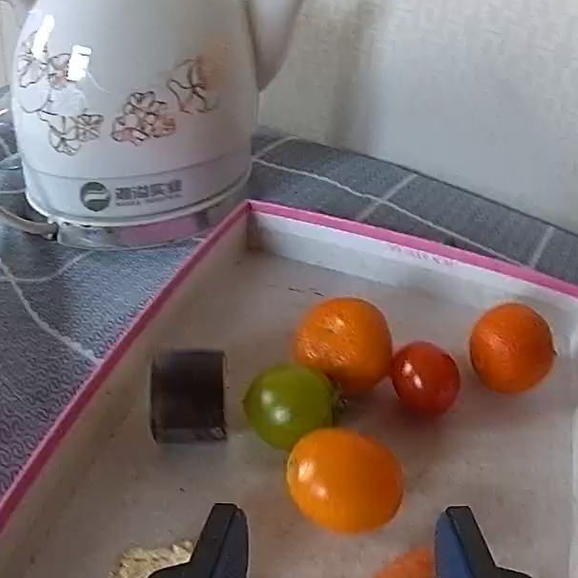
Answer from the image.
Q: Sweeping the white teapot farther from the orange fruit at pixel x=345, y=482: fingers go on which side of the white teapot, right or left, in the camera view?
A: right
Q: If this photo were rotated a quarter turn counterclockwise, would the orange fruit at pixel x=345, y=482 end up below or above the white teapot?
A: above
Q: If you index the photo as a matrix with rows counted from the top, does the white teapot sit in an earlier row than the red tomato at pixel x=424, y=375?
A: yes
